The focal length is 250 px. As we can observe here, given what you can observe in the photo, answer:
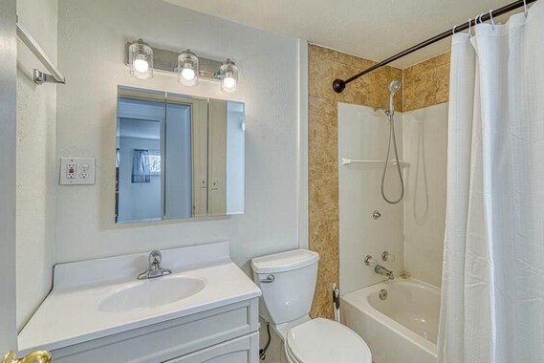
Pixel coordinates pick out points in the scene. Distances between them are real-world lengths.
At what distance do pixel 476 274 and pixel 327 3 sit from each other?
156cm

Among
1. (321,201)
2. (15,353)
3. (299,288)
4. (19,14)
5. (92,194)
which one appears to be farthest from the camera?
(321,201)

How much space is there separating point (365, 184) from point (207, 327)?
155 cm

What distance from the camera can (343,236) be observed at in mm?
1929

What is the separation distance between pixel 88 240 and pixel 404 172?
7.81 feet

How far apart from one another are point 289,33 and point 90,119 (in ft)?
4.29

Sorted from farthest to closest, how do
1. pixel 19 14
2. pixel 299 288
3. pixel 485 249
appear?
pixel 299 288
pixel 485 249
pixel 19 14

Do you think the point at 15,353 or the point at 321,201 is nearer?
the point at 15,353

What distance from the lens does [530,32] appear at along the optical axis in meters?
0.89

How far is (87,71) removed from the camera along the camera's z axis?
4.06 ft

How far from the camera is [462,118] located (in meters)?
1.10

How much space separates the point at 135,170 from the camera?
1.32 metres

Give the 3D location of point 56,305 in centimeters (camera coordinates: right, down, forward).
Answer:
(-86, 49, 105)

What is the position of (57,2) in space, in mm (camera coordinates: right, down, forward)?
(-998, -841, 1180)

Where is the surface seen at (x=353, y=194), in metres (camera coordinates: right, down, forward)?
(0.67, 0.10, 1.97)

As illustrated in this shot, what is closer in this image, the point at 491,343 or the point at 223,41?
the point at 491,343

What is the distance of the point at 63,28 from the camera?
1.19 metres

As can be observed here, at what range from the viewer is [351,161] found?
75.6 inches

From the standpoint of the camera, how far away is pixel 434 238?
1984 mm

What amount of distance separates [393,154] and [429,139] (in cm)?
31

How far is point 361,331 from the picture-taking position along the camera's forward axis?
5.69 ft

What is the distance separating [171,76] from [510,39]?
1.62 meters

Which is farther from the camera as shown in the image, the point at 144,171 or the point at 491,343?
the point at 144,171
